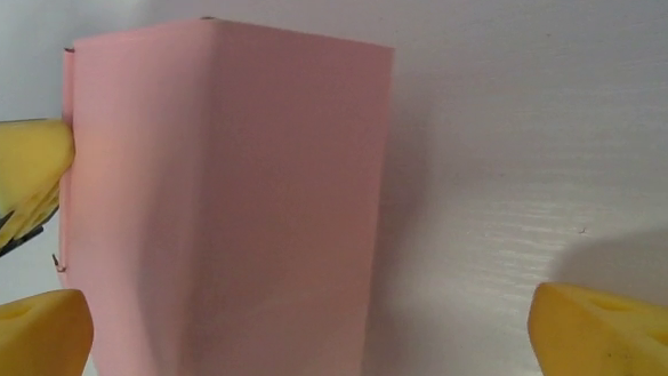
From the fingertips, the distance to the pink paper box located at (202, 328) comes to 2.3 cm.
